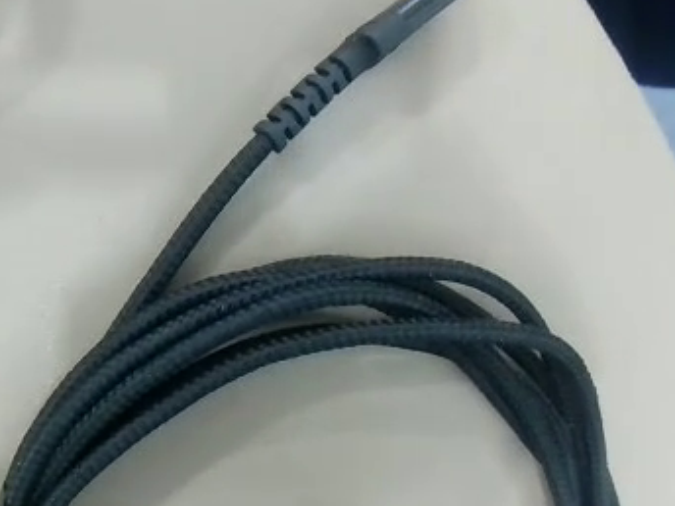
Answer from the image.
> Estimate the real-world distance between the surface at [26, 26] and the surface at [199, 363]. (Unit: inches)
2.8 in
> dist the surface at [438, 271] to the surface at [399, 485]? (Unit: inches)
1.9 in
> What is the distance between the camera and the surface at [230, 393]? (Unit: inches)
5.4 in
> How far does the camera sit from the surface at [403, 340]? (Unit: inches)
5.4 in
> What is the depth value of the surface at [26, 26]? (Unit: inches)
4.7 in
